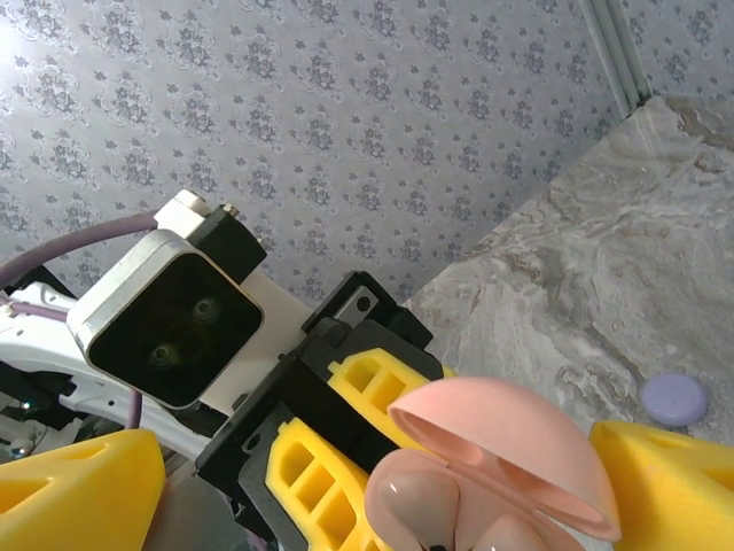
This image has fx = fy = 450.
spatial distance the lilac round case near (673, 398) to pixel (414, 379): 0.380 m.
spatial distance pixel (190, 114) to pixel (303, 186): 0.188 m.
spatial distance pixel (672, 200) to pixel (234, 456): 0.612 m.
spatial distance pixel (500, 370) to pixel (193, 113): 0.536 m.
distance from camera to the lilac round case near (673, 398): 0.389 m.
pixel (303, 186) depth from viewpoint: 0.704 m.
